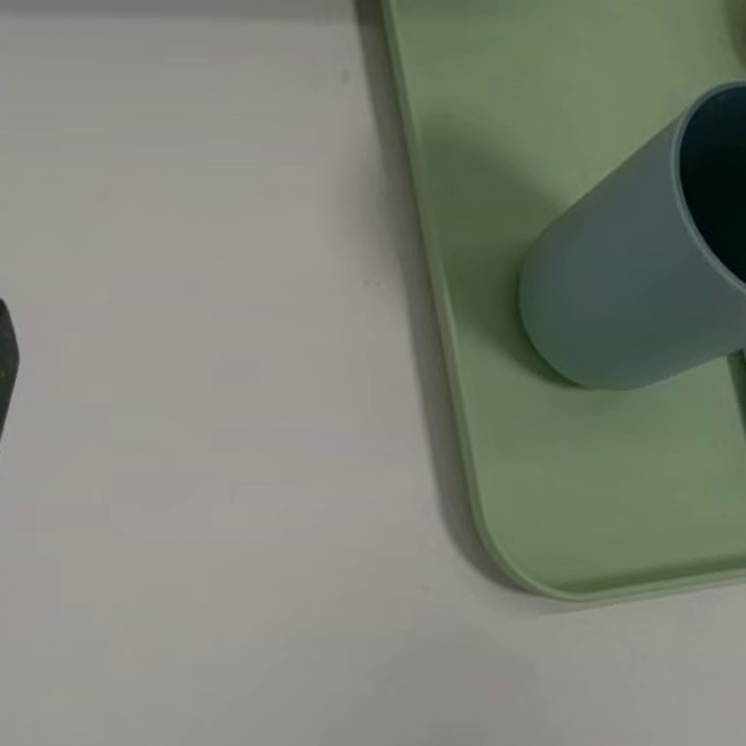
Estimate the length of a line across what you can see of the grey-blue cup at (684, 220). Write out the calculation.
True span ≈ 6.7 cm
Opposite edges: (651, 140), (739, 349)
Span in pixels = sqrt((739 - 651)^2 + (349 - 140)^2) = 227 px
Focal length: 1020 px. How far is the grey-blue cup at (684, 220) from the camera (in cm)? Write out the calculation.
Depth = focal length * true span / span in pixels = 1020 * 6.7 / 227 = 30.1 cm
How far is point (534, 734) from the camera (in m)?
0.327
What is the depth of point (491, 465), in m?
0.349
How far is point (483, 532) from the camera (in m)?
0.334
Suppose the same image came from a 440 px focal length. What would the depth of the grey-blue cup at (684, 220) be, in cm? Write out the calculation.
Depth = focal length * true span / span in pixels = 440 * 6.7 / 227 = 13.0 cm
